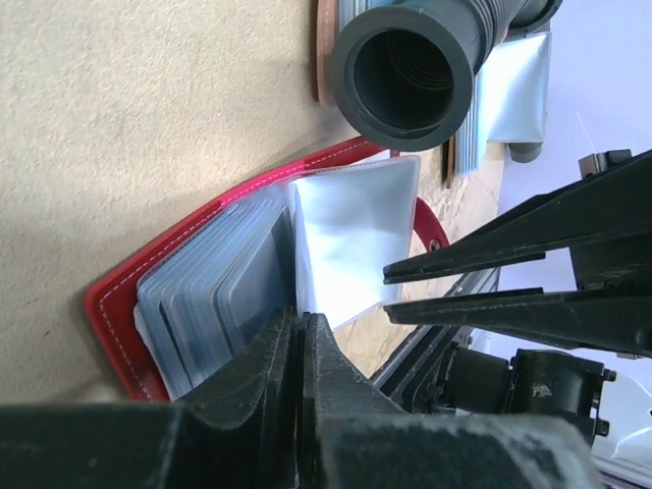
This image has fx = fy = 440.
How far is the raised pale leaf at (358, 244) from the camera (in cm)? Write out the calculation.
Physical size ≈ 7.1 cm
Opposite edges: (351, 165), (365, 312)
Apparent size = sqrt((365 - 351)^2 + (312 - 165)^2) = 148 px
Distance from the camera = focal length * physical size / apparent size = 440 * 7.1 / 148 = 21.1 cm
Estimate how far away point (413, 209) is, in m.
0.22
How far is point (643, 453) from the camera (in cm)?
34.4
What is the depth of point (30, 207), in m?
0.10
